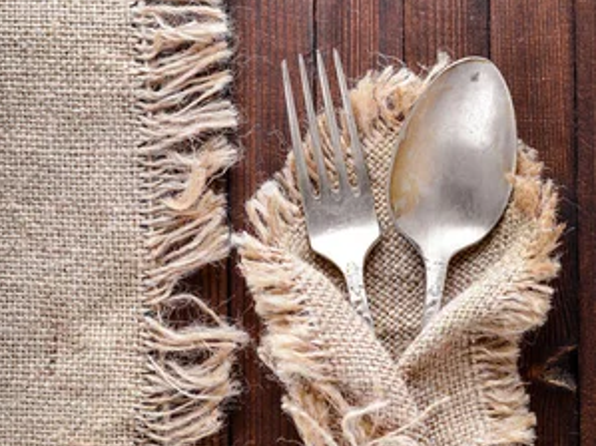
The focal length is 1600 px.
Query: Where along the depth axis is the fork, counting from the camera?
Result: Somewhere near 554 millimetres.
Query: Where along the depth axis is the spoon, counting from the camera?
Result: Somewhere near 555 millimetres.
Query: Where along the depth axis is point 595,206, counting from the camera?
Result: Somewhere near 580 millimetres.
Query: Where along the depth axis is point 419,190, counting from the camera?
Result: Somewhere near 555 millimetres.
